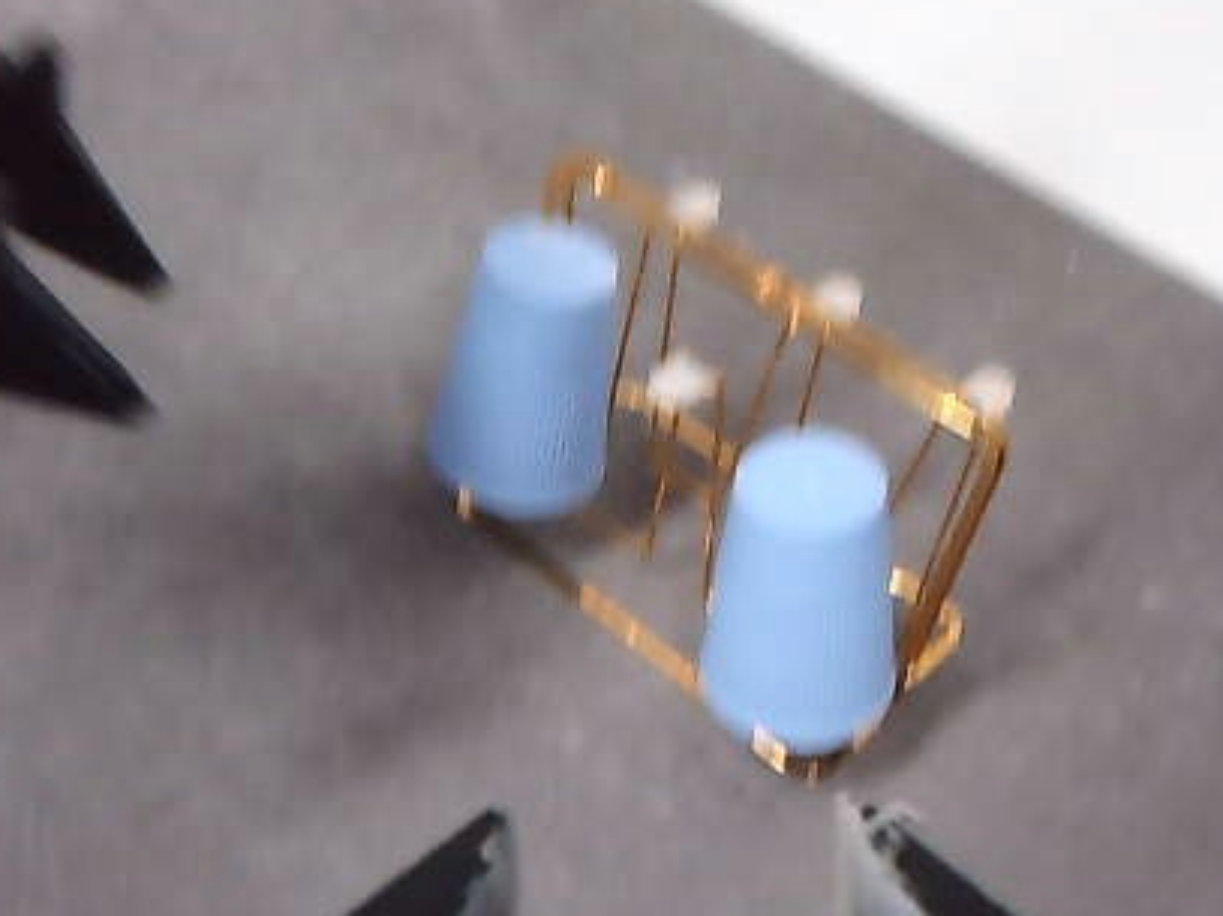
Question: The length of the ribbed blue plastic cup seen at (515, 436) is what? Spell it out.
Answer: Twelve centimetres

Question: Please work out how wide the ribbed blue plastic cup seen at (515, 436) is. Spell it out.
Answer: Six centimetres

